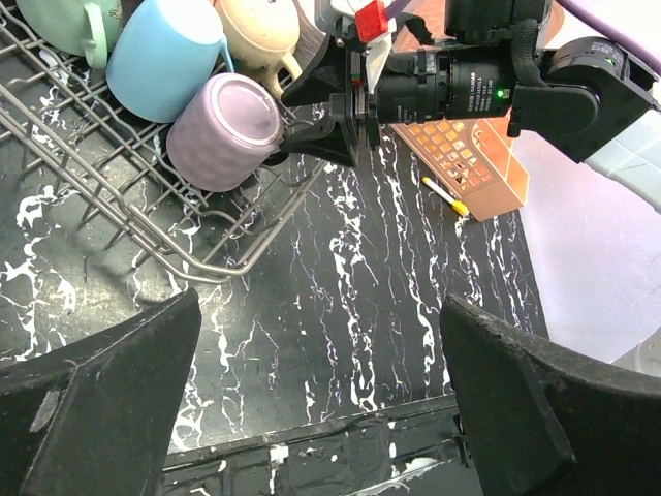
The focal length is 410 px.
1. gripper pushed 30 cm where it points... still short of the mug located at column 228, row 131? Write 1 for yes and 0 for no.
0
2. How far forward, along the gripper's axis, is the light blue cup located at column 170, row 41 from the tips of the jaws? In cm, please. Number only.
25.7
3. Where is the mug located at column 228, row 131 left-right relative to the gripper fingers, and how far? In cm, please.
left: 8.0
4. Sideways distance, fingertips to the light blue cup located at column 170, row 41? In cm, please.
left: 12.4
